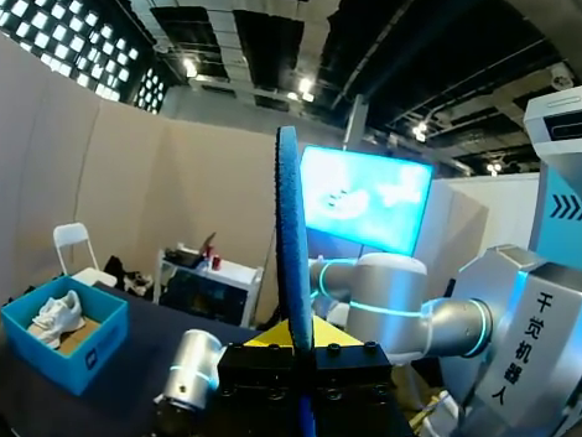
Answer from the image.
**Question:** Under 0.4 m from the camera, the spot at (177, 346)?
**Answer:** Nope.

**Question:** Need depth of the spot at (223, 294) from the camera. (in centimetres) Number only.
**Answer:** 187.2

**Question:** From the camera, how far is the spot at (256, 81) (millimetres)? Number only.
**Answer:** 7409

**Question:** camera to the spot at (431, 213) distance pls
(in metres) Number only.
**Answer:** 2.292

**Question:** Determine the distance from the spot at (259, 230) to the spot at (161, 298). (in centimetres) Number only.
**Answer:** 109.0

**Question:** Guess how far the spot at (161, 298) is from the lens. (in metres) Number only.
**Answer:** 1.883

